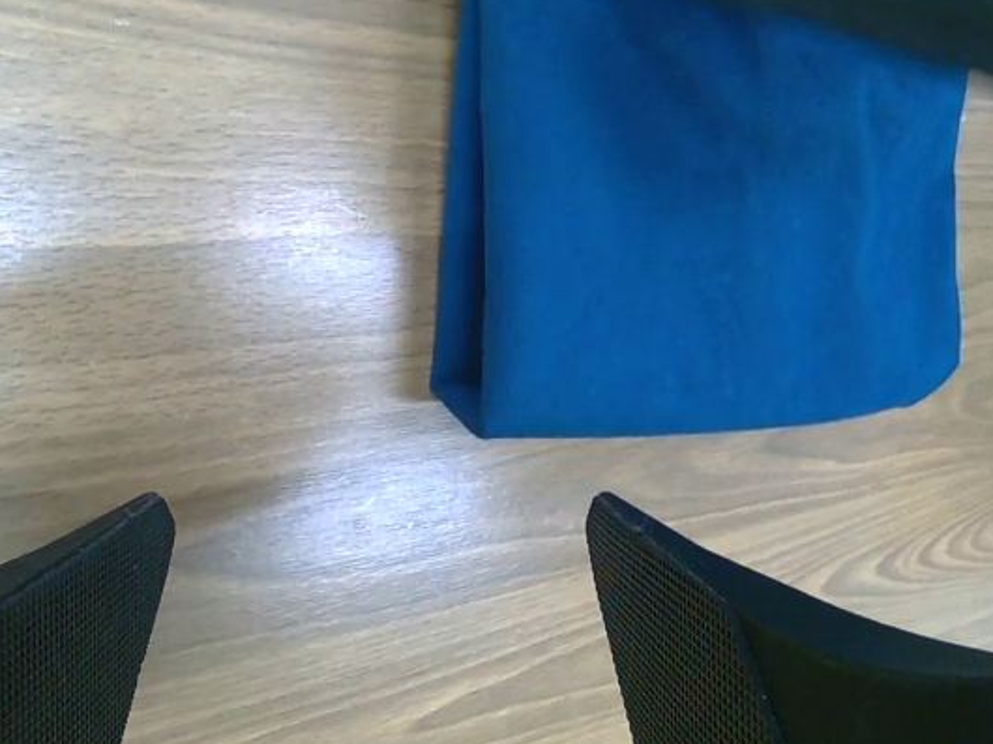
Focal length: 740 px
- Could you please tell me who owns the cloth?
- Sorry, I can't tell from the photo.
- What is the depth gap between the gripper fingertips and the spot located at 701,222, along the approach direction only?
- 4.0in
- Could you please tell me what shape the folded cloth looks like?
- It looks roughly rectangular, with one rounded corner.
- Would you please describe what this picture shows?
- A folded blue cloth lies on a wood-grain surface, with the dark, textured fingers of a gripper visible at the bottom edge.
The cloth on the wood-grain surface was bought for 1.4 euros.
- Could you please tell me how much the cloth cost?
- 1.4 euros.
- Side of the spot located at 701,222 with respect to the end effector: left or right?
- right
